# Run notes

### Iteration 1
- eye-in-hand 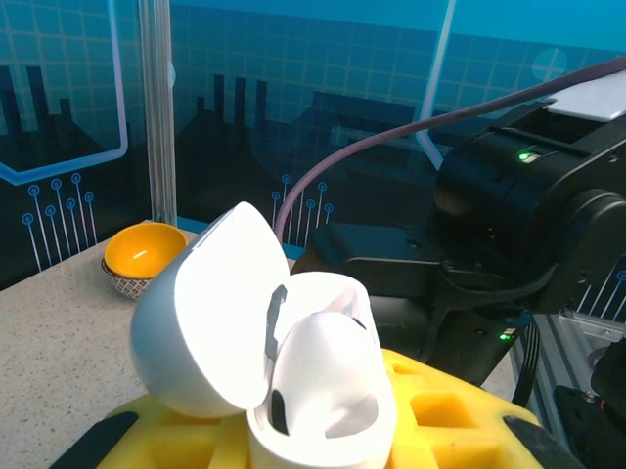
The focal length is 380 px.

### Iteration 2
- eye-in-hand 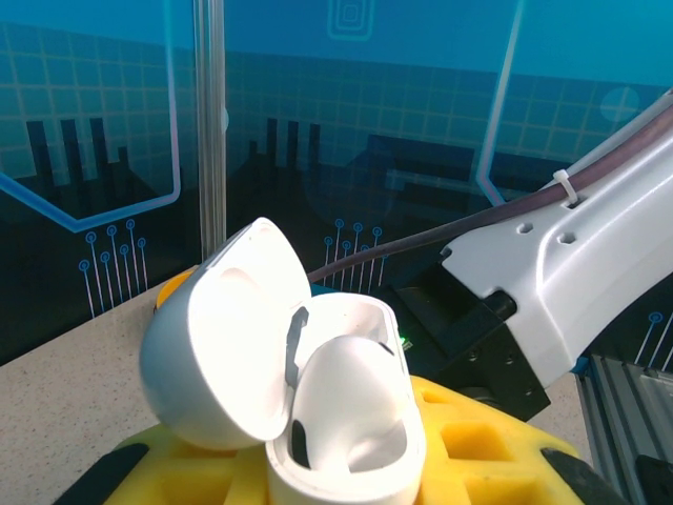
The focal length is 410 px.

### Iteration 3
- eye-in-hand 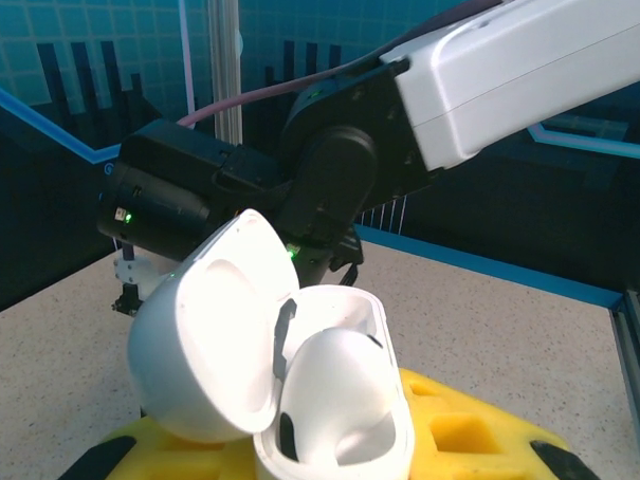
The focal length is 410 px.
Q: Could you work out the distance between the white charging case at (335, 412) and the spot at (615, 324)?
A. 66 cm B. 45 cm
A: A. 66 cm
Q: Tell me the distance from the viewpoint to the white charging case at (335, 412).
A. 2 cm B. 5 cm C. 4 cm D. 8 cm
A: B. 5 cm
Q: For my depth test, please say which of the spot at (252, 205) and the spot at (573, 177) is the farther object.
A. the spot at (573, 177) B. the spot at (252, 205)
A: A. the spot at (573, 177)
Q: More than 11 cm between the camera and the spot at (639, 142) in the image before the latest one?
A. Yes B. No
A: A. Yes
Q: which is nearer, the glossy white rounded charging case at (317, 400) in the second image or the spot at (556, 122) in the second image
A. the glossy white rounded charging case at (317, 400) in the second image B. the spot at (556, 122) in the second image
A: A. the glossy white rounded charging case at (317, 400) in the second image
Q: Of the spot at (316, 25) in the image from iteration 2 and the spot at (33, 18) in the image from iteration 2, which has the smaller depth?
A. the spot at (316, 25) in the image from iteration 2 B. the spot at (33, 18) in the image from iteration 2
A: B. the spot at (33, 18) in the image from iteration 2
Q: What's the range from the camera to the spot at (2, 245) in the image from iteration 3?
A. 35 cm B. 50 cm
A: B. 50 cm
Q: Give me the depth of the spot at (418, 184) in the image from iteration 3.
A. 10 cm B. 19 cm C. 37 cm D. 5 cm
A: B. 19 cm
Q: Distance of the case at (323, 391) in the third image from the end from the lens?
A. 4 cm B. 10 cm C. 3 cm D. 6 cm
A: D. 6 cm
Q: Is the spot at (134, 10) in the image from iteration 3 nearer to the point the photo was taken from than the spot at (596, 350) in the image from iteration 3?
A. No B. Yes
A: A. No
